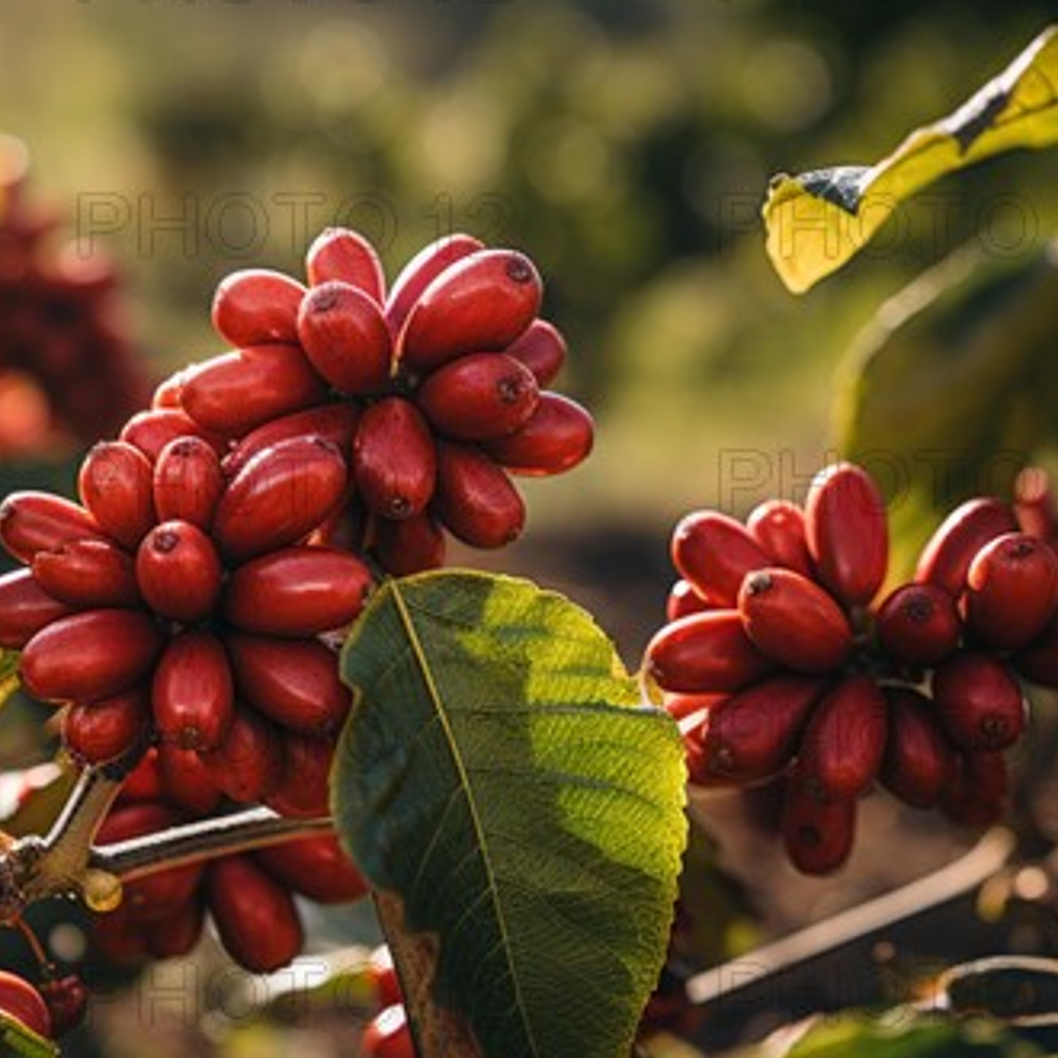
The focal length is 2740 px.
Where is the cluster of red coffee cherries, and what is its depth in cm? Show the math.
Position in the image: (283, 508)
Edges: (65, 726), (527, 264)
Span in pixels = √((527 − 65)² + (726 − 264)²) = 653 px
Real span ≈ 6.7 cm
Distance from the camera = focal length × real span ÷ span in pixels = 2740 × 6.7 ÷ 653 = 28.1 cm
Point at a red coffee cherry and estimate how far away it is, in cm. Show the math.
Position in the image: (472, 309)
Edges: (402, 354), (537, 270)
Span in pixels = √((537 − 402)² + (354 − 270)²) = 159 px
Real span ≈ 1.7 cm
Distance from the camera = focal length × real span ÷ span in pixels = 2740 × 1.7 ÷ 159 = 29.3 cm
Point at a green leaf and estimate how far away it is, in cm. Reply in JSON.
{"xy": [508, 848], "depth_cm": 27.5}
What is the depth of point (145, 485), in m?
0.283
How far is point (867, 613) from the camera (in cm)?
30.7
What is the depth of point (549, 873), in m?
0.276
